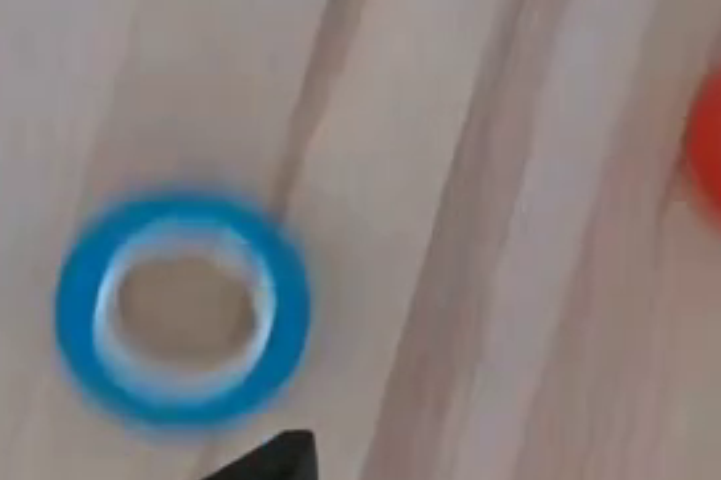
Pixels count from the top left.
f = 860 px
Can you estimate how wide the blue tape @ column 160, row 404 actually is in cm? Just the number.
6.0
depth of the blue tape @ column 160, row 404
(Unit: cm) Just the number.
21.0
